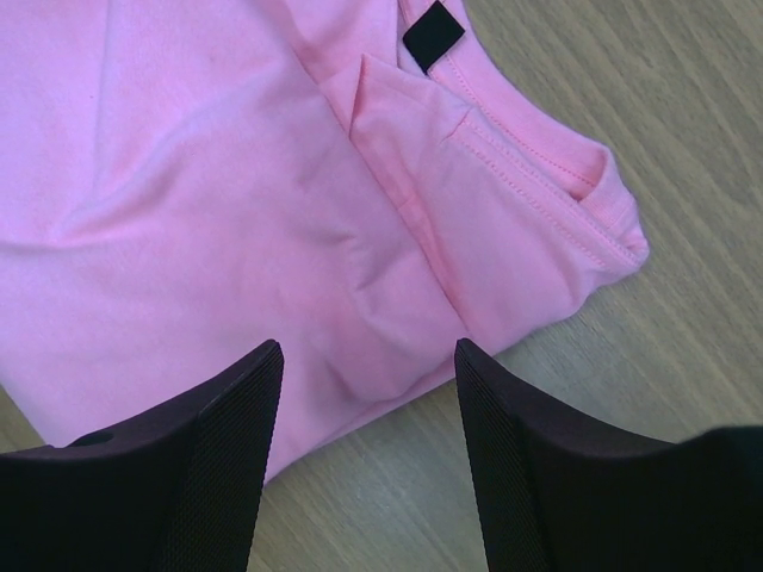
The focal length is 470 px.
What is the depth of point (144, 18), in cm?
16.3
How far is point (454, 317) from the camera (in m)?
0.173
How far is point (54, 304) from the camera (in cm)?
16.7
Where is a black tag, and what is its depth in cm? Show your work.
Pixel: (435, 32)
Opposite edges: (417, 21), (446, 51)
Span in the image = sqrt((446 - 417)**2 + (51 - 21)**2) = 42 px
True span ~ 1.5 cm
Distance from the camera = focal length * true span / span in the image = 470 * 1.5 / 42 = 16.8 cm
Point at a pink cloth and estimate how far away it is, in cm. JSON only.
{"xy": [234, 173], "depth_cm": 16.3}
